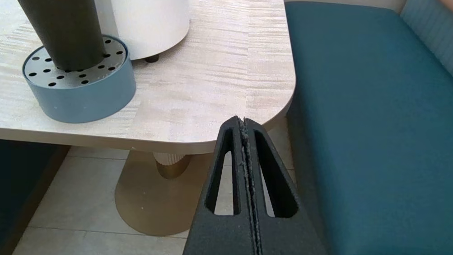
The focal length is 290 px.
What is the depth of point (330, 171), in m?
0.675
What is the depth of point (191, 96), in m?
0.375
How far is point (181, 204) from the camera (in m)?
1.065
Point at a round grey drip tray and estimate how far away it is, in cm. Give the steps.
Location: (81, 95)
Endpoints: (32, 90), (132, 72)
Size in the image = √((132 − 32)² + (90 − 72)²) = 102 px
Actual size ≈ 11.2 cm
Depth = focal length × actual size / size in the image = 290 × 11.2 / 102 = 31.8 cm
